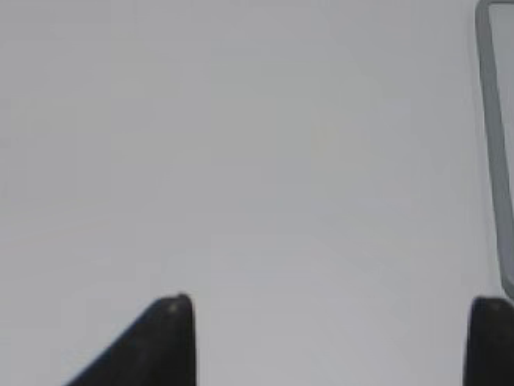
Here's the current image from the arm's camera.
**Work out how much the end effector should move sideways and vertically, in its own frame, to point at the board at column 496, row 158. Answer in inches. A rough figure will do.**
4 right / 3 down

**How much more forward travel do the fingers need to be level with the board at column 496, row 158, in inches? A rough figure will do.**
12

